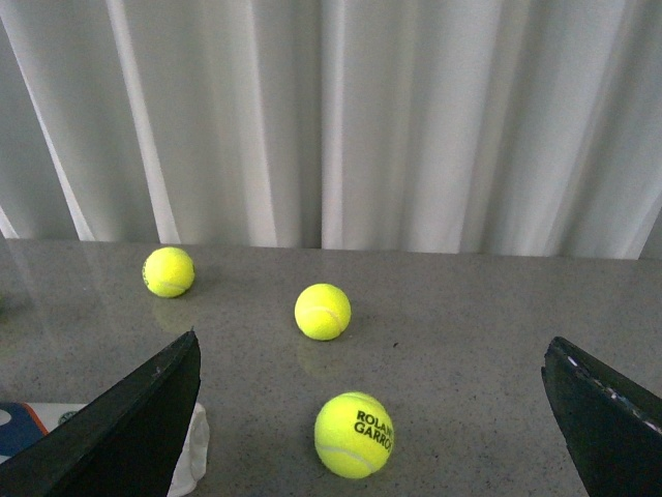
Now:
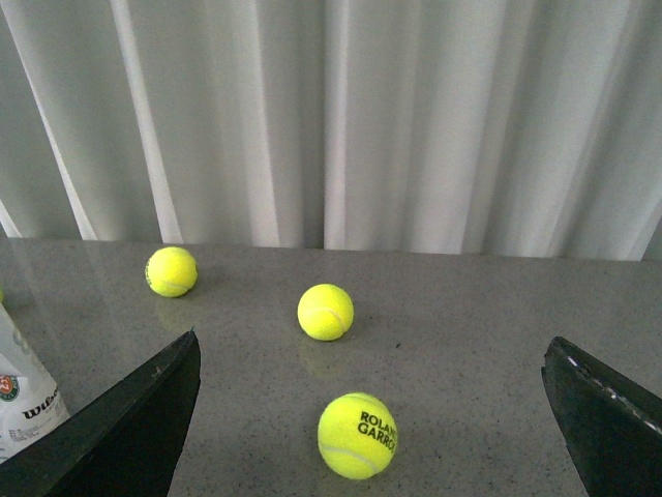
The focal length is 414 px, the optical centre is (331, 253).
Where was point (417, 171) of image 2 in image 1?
[414, 170]
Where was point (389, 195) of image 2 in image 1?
[386, 194]
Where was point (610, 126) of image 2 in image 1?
[607, 125]
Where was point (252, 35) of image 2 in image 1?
[249, 35]
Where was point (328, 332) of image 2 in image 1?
[325, 332]
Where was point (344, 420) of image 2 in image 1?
[341, 420]
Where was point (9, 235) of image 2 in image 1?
[6, 236]
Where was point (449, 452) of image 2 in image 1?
[446, 451]
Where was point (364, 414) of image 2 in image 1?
[361, 413]
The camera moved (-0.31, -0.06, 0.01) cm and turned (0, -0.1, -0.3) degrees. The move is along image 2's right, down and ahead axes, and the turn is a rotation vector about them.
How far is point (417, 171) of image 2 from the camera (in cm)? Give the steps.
Match in image 1: (414, 170)
Lens distortion: small
With the camera's turn undone = (414, 170) rotated by (0, 0.1, 0.3) degrees = (415, 170)
Shift in x = 415 - 417 = -2 px, too small to triangulate
Depth by eye ≈ 65.6 cm
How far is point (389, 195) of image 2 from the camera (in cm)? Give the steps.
Match in image 1: (386, 194)
Lens distortion: small
With the camera's turn undone = (386, 194) rotated by (0, 0.1, 0.3) degrees = (387, 194)
Shift in x = 387 - 389 = -2 px, too small to triangulate
Depth by eye ≈ 68.1 cm
